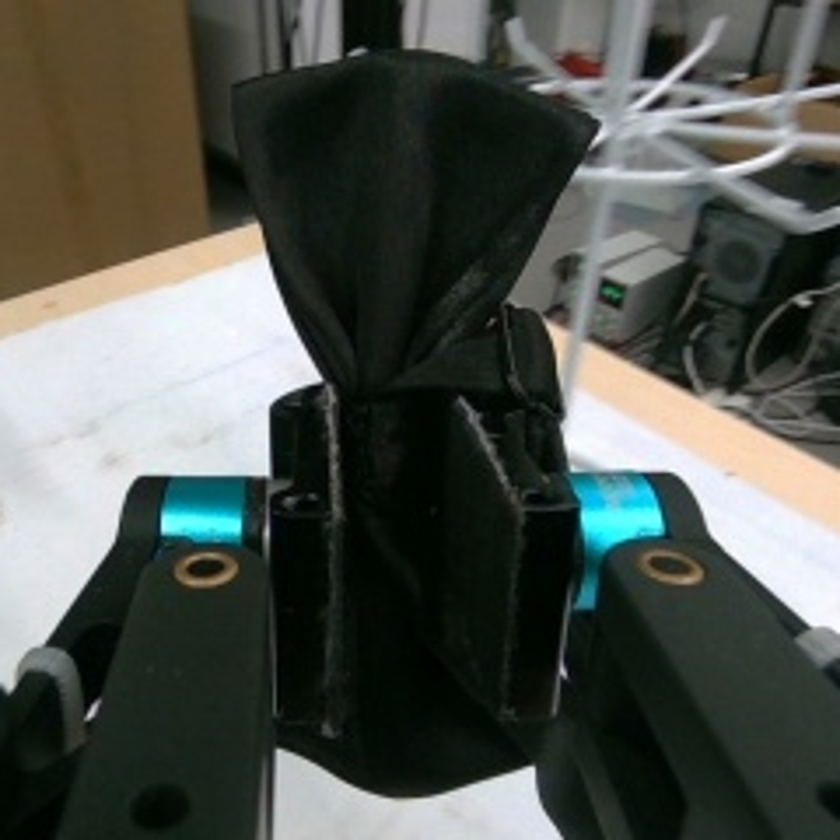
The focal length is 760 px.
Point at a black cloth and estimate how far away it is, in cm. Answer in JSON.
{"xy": [407, 155], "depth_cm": 9.4}
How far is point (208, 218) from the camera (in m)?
2.180
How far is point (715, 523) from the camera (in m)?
0.380
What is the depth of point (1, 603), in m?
0.355
